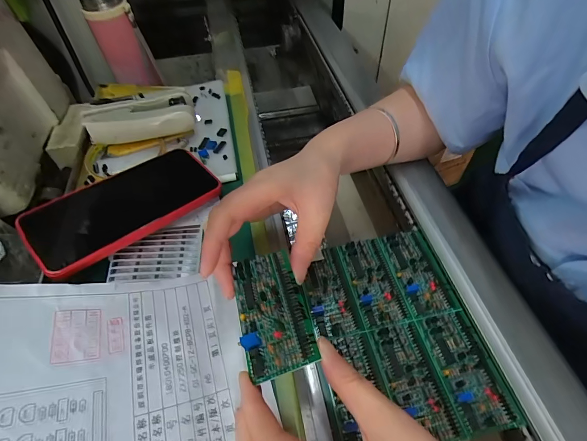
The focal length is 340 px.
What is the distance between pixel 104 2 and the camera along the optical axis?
45.5 cm

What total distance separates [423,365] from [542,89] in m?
0.203

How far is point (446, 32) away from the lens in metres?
0.278

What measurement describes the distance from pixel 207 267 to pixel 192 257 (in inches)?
4.29

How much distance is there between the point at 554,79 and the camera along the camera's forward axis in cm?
20.6

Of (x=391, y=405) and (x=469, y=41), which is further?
(x=469, y=41)

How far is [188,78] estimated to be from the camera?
2.358 feet

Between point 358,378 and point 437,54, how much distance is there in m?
0.272

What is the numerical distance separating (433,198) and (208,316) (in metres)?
0.243

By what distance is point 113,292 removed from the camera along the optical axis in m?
0.262

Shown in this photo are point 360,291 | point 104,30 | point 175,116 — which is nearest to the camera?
point 360,291

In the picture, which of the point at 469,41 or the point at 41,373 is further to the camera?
the point at 469,41

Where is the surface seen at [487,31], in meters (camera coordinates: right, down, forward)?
(0.126, -0.123, 0.221)

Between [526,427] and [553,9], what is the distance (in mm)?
259

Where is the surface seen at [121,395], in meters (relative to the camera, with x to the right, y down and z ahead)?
(-0.112, 0.114, 0.221)

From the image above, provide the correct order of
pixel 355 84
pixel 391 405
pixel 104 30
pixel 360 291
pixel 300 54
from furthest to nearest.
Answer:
pixel 355 84 > pixel 300 54 > pixel 104 30 > pixel 360 291 > pixel 391 405

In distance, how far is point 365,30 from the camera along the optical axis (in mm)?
742

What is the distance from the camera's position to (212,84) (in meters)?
0.452

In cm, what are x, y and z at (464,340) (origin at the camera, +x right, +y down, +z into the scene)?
(13.2, 9.3, 26.3)

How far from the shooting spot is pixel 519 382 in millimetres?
239

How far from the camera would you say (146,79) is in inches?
22.62

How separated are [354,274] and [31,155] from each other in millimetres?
427
